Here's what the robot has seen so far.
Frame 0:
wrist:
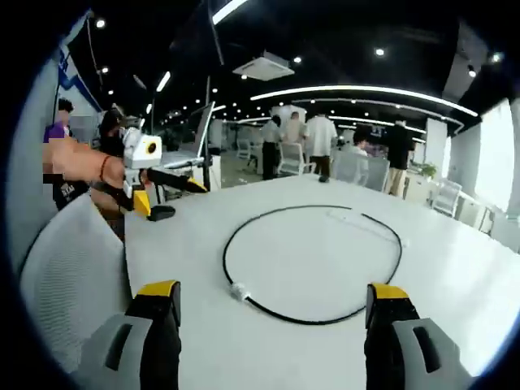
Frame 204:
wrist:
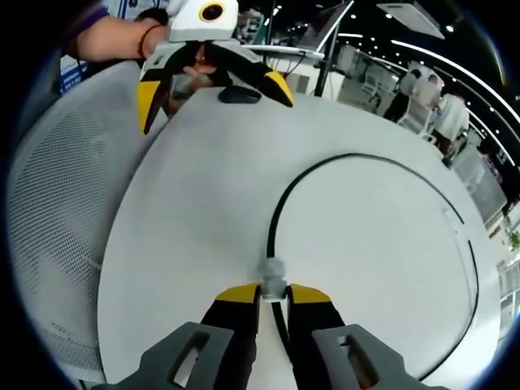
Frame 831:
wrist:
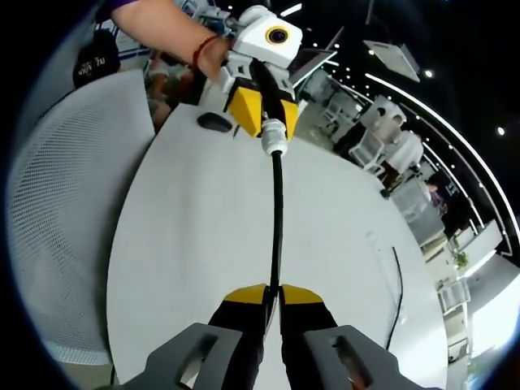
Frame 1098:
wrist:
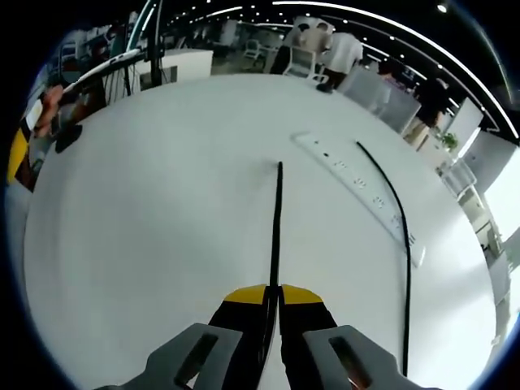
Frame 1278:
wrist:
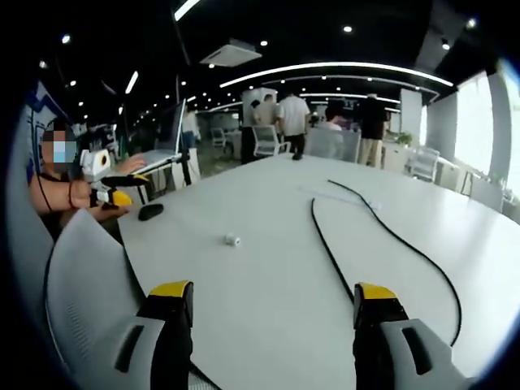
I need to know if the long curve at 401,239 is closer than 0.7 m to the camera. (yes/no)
Yes.
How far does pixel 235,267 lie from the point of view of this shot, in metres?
0.303 m.
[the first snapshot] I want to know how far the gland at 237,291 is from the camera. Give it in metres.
0.234 m.
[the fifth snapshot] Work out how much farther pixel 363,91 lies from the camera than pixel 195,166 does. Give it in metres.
1.848 m.
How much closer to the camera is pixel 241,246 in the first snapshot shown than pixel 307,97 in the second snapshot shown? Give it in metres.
0.097 m.
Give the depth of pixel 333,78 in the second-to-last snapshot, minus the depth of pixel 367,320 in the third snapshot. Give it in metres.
1.647 m.
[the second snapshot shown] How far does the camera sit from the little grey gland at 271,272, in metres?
0.110 m.
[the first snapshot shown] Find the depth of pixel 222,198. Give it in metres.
0.586 m.
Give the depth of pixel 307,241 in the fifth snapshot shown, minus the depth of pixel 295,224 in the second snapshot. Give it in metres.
0.196 m.
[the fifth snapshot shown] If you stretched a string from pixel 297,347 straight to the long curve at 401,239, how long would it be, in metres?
0.348 m.
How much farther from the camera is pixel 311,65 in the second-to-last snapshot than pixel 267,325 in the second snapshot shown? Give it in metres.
1.604 m.
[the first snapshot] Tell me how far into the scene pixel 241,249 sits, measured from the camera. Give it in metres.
0.333 m.
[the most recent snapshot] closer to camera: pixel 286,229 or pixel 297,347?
Pixel 297,347.
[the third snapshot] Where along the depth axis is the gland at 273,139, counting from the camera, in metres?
0.118 m.
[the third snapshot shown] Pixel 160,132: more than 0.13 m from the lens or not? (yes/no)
Yes.
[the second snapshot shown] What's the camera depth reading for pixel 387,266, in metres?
0.148 m.
